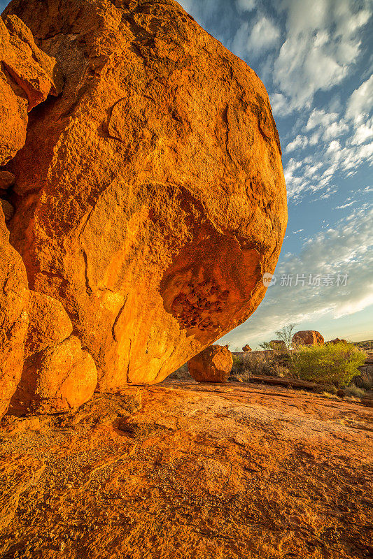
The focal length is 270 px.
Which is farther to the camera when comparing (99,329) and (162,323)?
(162,323)

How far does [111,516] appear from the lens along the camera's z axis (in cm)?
138

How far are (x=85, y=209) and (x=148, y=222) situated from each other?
29.0 inches

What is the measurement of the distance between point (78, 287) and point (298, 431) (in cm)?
267

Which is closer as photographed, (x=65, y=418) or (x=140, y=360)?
(x=65, y=418)

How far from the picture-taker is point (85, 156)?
231 centimetres

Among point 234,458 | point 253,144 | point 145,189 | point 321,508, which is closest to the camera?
point 321,508

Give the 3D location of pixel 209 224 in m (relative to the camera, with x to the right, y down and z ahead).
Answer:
(0.27, -0.64, 3.15)

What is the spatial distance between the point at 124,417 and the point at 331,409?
12.4 feet

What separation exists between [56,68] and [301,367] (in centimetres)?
1169

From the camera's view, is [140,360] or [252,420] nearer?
[252,420]

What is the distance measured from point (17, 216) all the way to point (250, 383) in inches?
319

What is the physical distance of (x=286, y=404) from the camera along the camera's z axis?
15.1 ft

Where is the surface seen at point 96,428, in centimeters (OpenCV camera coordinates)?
(-77, 129, 231)

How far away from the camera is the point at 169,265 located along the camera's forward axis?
11.0ft

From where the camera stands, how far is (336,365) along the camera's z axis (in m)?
10.5

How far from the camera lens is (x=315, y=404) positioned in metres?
5.03

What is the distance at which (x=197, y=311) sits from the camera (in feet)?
13.1

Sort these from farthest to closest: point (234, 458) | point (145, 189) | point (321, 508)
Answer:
point (145, 189), point (234, 458), point (321, 508)

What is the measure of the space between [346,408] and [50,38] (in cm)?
694

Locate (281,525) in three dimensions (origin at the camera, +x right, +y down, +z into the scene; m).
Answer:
(0.50, 1.29, 1.40)

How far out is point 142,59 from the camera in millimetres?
2570

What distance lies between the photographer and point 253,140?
3369mm
